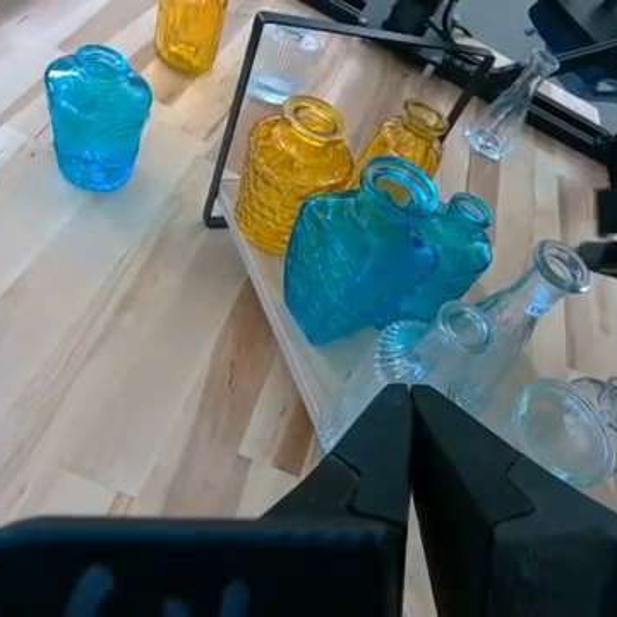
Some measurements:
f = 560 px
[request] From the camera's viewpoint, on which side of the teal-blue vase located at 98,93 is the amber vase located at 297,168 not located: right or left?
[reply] left
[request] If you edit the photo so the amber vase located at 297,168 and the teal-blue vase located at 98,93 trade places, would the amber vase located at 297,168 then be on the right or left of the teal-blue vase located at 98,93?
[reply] left
